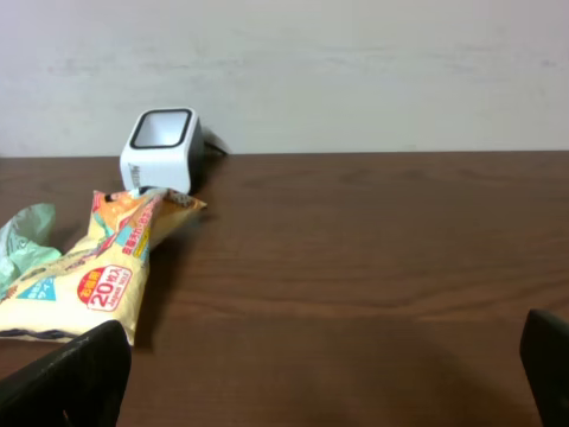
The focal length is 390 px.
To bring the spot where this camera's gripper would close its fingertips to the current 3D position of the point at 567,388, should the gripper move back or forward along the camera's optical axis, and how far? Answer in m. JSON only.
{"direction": "back", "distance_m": 0.019}

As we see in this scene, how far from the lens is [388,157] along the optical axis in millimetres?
576

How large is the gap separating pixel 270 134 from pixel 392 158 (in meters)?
0.192

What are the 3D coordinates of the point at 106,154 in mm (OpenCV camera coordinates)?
(-296, -98, 669)

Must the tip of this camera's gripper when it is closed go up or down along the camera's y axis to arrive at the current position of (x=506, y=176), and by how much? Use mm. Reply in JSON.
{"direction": "up", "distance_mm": 85}

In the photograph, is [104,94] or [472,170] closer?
[472,170]

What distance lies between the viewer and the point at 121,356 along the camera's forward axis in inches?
3.67

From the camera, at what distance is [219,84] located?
0.577 m

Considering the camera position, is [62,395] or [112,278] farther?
[112,278]

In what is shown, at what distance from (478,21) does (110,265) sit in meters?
0.515

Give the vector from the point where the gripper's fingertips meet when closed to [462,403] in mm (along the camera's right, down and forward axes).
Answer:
(108, 89, 145)

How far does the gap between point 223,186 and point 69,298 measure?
269mm

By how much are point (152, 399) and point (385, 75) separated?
477 mm

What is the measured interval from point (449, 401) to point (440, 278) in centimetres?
12.2

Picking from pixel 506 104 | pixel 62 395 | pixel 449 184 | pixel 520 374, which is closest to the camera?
pixel 62 395

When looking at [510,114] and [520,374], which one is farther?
[510,114]

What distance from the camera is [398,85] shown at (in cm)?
53.8

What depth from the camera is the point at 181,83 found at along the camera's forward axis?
584 millimetres

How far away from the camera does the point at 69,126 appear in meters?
0.650

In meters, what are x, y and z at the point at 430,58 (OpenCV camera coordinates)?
(0.202, -0.214, 0.513)

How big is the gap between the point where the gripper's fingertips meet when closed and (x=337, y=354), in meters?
0.205

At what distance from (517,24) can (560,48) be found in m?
0.069

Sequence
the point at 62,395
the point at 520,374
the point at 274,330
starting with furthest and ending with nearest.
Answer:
the point at 274,330 > the point at 520,374 > the point at 62,395

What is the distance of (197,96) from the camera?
1.942ft

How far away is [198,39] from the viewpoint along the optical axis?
0.547 m

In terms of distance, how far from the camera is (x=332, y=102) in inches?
22.26

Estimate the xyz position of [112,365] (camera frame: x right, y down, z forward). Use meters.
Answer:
(-0.038, 0.034, 0.089)
